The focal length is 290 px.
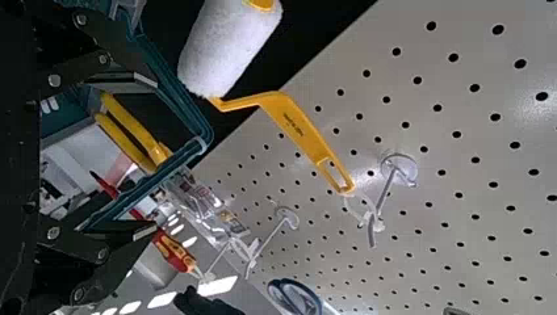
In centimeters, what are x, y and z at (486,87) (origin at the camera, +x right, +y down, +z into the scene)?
(15.7, -5.2, 21.2)

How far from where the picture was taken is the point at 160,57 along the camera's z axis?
9.38 inches

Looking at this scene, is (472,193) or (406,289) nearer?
(472,193)

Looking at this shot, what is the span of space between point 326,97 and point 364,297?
308 millimetres

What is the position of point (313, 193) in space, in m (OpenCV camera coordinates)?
(0.042, 0.046, 0.349)

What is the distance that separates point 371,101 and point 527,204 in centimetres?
16.1

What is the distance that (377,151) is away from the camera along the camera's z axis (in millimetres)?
281

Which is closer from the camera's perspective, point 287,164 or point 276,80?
point 276,80

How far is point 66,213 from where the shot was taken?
1.918m

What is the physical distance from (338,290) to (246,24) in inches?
16.15

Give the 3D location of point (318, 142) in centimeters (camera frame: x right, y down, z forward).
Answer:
(2.9, -1.0, 20.5)

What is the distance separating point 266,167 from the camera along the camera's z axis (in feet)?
1.184

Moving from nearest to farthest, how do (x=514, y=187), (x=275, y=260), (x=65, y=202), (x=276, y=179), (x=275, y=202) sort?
(x=514, y=187)
(x=276, y=179)
(x=275, y=202)
(x=275, y=260)
(x=65, y=202)

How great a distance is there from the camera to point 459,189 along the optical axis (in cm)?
26.4

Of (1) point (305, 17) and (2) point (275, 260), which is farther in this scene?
(2) point (275, 260)

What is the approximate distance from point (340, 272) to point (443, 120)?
265mm

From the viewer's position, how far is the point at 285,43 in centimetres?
28.5

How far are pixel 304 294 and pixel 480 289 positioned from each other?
0.196 m

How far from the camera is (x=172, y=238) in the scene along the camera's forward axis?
41.6 cm

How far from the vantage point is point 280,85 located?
0.313m

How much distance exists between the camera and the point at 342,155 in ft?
0.988

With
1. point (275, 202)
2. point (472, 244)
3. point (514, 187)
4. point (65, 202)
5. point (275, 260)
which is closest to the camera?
point (514, 187)

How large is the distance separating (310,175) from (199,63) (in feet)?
0.638
